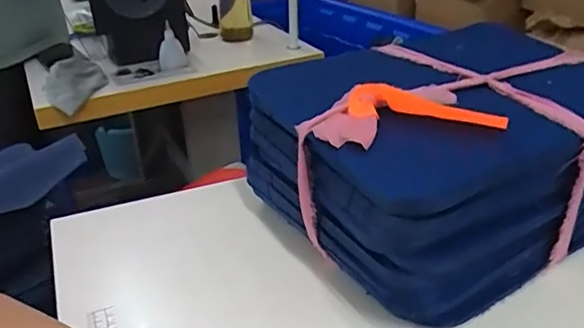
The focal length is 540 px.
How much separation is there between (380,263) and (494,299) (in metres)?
0.106

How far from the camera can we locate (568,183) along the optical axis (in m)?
0.436

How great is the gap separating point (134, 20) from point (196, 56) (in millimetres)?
142

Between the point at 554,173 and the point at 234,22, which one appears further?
the point at 234,22

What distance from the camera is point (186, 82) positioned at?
3.072 feet

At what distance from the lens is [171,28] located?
3.222 ft

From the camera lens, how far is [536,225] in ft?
1.454

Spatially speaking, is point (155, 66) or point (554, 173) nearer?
point (554, 173)

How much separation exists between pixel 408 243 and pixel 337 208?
7.3cm

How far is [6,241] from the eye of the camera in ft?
1.930

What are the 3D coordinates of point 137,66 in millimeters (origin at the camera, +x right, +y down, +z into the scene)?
(-293, -185, 1032)

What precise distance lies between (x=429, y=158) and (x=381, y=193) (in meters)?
0.046

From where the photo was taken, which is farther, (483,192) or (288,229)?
(288,229)

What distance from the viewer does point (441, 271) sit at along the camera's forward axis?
1.304ft

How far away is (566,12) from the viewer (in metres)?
2.197

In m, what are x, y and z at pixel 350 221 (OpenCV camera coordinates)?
(0.046, 0.046, 0.431)

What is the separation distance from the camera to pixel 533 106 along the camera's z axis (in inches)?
18.24

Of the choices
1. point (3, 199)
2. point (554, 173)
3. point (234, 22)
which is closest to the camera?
point (554, 173)

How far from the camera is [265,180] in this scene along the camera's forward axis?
0.528 metres

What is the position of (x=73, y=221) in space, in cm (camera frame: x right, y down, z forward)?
(-23.5, 6.2, 58.1)

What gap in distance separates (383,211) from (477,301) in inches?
4.56

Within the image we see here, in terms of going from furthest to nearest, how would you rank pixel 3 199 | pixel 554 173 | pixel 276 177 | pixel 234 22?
pixel 234 22 → pixel 3 199 → pixel 276 177 → pixel 554 173

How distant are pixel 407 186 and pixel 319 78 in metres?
0.213
